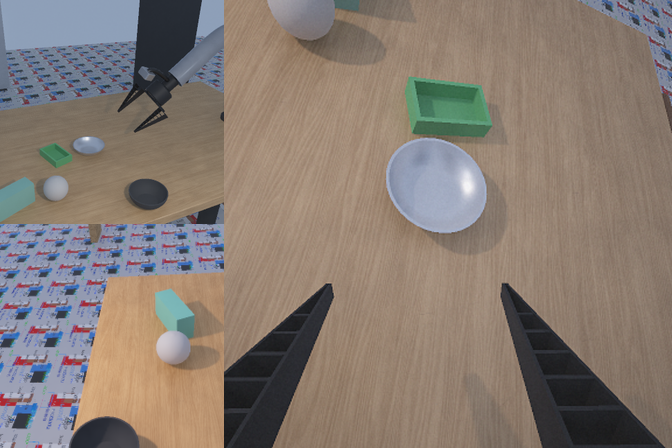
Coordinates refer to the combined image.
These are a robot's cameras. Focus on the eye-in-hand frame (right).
So how far away from us is the ball at x=303, y=16 in this picture? About 0.286 meters.
So how far away from us is the bowl at x=435, y=184 in this picture? About 0.317 meters.
So how far away from us is the tray at x=447, y=106 in this picture? About 0.364 meters.
So how far away from us is the point at x=667, y=154 in this picture? About 0.502 meters.
So how far away from us is the point at x=410, y=68 in this picture? About 0.369 meters.
So how far away from us is the point at x=521, y=60 in this picture? About 0.456 meters.
Distance from the bowl at x=435, y=184 to the ball at x=303, y=16? About 0.215 meters.
